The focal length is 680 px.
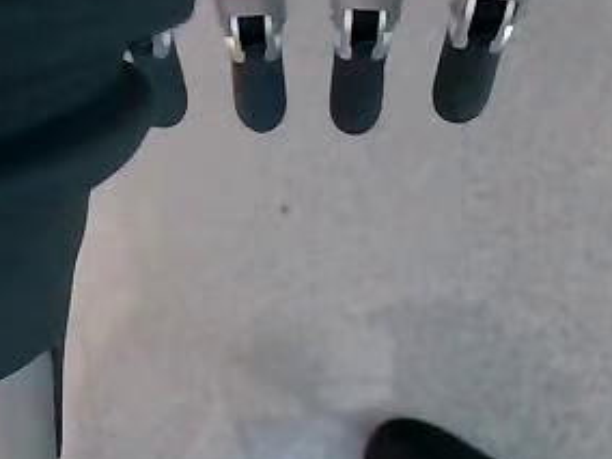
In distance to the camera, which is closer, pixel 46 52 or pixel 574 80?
pixel 46 52

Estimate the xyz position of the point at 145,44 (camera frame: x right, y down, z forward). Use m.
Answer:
(-0.035, -0.040, 0.148)

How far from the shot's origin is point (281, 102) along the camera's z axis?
0.195 meters

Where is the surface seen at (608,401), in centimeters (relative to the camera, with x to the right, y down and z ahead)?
(21.7, 12.5, 49.1)

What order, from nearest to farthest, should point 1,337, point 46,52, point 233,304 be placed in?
1. point 46,52
2. point 1,337
3. point 233,304

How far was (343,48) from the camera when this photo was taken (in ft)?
0.614

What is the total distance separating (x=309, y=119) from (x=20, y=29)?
20.57 inches

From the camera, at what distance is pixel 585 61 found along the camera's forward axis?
558 millimetres

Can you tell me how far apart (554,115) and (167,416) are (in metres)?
0.391

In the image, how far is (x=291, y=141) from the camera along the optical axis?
577 mm

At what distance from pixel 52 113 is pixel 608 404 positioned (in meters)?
0.504

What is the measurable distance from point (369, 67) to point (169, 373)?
40.5 cm

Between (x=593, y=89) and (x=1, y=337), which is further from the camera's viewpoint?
(x=593, y=89)

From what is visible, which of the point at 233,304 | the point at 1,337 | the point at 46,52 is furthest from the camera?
the point at 233,304

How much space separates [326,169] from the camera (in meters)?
0.567

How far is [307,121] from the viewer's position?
0.579 meters

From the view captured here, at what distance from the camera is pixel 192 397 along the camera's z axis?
0.533m

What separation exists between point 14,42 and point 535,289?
1.649 ft

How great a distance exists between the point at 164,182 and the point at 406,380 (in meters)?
0.261

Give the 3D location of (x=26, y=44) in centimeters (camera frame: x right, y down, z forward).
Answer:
(-2.6, -1.7, 6.4)

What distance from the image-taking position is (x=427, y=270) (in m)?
0.535

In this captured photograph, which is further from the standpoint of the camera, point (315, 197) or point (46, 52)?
point (315, 197)

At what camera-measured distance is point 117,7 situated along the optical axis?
70mm
